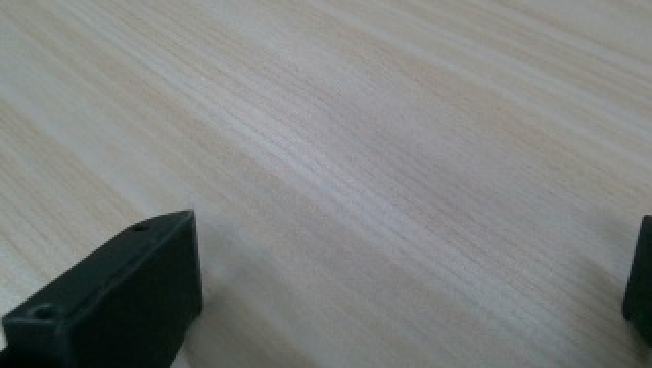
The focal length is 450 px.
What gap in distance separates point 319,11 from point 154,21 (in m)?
0.052

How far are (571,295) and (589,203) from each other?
2.5 centimetres

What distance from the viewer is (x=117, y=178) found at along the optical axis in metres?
0.118

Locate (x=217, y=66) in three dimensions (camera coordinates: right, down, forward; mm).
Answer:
(-31, -34, 134)

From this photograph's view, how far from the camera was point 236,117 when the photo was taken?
125 millimetres

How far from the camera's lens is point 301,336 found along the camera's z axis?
0.096 m

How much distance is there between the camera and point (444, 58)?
0.129 meters

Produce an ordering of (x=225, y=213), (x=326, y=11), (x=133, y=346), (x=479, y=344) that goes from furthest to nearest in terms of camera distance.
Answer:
(x=326, y=11)
(x=225, y=213)
(x=479, y=344)
(x=133, y=346)

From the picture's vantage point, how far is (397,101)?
0.404 ft

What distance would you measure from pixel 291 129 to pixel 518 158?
0.198ft

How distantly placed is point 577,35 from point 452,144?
0.058m

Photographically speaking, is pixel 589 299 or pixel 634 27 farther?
pixel 634 27

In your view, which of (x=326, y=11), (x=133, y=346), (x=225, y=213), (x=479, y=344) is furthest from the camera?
(x=326, y=11)

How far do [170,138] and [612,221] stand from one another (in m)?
0.115

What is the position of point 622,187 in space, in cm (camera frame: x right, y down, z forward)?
(7.5, 0.1, 10.5)

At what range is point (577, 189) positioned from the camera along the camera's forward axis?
4.17 inches

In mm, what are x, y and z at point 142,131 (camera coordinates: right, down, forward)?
(-49, -14, 125)

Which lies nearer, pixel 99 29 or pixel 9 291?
pixel 9 291

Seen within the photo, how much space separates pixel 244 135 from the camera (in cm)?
12.2

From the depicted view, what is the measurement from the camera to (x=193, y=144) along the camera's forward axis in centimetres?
12.2

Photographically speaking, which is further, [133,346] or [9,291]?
[9,291]

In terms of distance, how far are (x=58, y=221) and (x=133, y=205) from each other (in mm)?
18

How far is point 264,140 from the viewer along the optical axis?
0.120 meters
